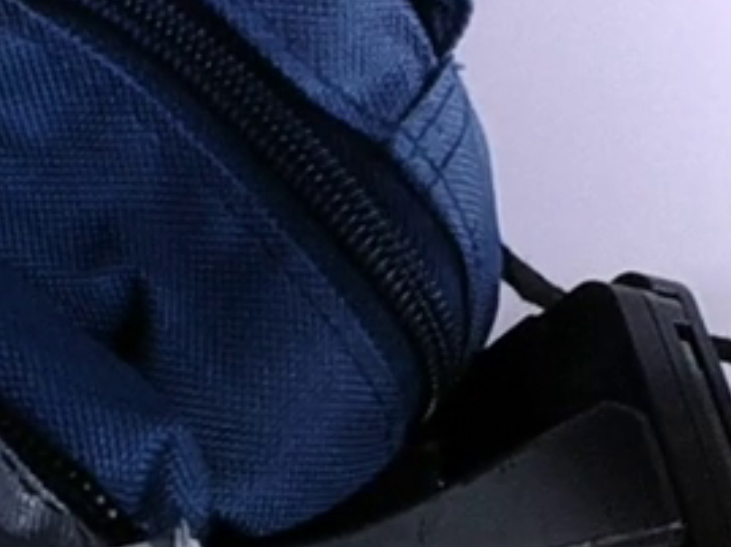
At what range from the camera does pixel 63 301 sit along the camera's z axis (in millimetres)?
99

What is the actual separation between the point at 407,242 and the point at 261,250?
0.01 metres

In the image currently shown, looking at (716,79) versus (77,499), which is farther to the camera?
(716,79)

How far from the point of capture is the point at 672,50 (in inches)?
27.23

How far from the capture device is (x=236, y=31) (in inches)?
3.32

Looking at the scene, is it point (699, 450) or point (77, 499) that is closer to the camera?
point (77, 499)

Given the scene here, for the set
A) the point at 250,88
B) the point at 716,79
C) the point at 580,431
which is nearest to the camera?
the point at 250,88

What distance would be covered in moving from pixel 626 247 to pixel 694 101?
4.96 inches

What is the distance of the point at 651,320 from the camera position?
0.14m

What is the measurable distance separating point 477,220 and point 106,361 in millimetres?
43

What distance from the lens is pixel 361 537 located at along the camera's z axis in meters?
0.10

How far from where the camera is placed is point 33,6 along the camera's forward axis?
0.08 meters

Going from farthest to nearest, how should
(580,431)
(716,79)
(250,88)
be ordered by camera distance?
(716,79)
(580,431)
(250,88)

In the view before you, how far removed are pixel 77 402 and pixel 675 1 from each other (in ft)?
2.23

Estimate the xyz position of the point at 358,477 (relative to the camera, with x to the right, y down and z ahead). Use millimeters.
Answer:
(-1, 23, 108)

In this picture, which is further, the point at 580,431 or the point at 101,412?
the point at 580,431

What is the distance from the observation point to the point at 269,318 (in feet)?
0.32

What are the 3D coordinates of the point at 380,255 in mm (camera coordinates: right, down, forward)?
(2, -2, 97)

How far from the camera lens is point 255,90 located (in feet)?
0.29

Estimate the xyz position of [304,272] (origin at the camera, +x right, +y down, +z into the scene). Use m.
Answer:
(-0.006, 0.000, 0.095)

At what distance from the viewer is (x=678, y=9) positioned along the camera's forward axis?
2.245 ft

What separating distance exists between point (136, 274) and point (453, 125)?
36 mm
